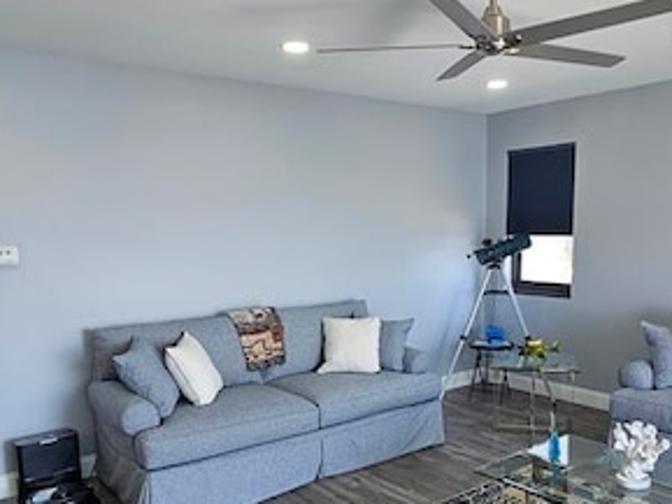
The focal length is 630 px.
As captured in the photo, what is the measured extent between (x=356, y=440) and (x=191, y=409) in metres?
1.02

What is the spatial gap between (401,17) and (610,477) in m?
2.37

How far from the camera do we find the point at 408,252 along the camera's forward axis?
5.44 meters

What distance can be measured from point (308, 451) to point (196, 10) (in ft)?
7.79

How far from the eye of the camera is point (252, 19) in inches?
126

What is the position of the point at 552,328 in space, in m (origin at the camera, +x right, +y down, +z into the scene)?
(1.90, 0.68, 5.30)

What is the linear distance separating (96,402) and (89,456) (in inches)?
21.3

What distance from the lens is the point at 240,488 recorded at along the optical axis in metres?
3.35

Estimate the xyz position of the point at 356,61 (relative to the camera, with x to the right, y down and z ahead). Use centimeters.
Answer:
(15, -114, 396)

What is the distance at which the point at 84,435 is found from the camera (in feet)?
12.8

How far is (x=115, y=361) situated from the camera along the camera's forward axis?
347 cm

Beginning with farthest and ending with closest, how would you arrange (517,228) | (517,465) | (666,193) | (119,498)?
1. (517,228)
2. (666,193)
3. (119,498)
4. (517,465)

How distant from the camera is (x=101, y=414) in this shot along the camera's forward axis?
3.54 metres

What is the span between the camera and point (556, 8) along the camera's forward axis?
9.76ft

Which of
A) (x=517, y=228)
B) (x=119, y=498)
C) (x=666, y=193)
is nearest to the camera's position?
(x=119, y=498)

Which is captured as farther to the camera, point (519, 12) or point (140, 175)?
point (140, 175)

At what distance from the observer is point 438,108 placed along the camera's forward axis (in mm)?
5549

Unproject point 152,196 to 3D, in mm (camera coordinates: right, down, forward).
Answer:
(-1136, -329, 4149)

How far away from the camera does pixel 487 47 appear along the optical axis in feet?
8.30

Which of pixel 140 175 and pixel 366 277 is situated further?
pixel 366 277

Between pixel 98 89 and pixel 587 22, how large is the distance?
9.37 ft

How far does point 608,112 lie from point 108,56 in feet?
11.6

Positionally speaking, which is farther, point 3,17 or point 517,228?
point 517,228
